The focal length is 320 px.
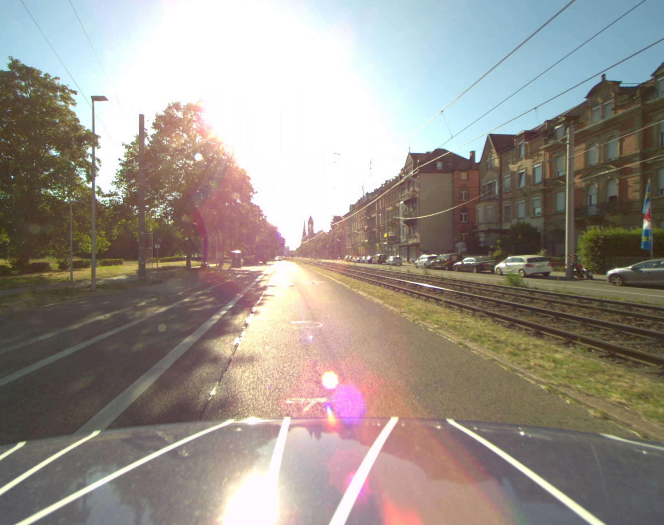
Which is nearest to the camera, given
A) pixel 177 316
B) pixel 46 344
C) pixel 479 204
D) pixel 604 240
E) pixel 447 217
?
pixel 46 344

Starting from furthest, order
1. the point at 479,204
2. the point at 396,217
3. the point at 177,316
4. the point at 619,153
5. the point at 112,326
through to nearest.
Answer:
the point at 396,217, the point at 479,204, the point at 619,153, the point at 177,316, the point at 112,326

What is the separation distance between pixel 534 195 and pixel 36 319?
4474 cm

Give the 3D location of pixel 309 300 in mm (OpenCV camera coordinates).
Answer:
(-869, 1338, 11204)

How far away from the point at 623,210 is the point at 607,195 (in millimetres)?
2114

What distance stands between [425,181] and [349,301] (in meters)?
47.7

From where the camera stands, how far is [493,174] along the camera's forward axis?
46.1 m

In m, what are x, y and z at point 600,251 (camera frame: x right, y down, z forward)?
(18.34, -0.78, 25.01)

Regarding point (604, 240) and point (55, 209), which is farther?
point (604, 240)

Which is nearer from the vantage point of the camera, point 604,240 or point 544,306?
point 544,306

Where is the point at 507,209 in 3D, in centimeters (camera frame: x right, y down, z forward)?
(2178, -669, 4392)

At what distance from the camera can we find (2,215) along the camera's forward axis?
18.5m

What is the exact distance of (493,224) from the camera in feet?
148

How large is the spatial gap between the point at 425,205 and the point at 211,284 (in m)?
42.9

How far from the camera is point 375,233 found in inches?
3164

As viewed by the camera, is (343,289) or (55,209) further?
(55,209)

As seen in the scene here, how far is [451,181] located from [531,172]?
51.5ft

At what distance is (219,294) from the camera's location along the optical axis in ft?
44.0

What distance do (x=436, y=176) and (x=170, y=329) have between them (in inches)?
2115

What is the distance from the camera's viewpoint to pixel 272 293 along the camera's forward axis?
13.6 metres

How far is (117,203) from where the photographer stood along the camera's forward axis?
75.7 ft

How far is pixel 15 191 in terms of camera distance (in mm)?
18589

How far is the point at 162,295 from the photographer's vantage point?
525 inches
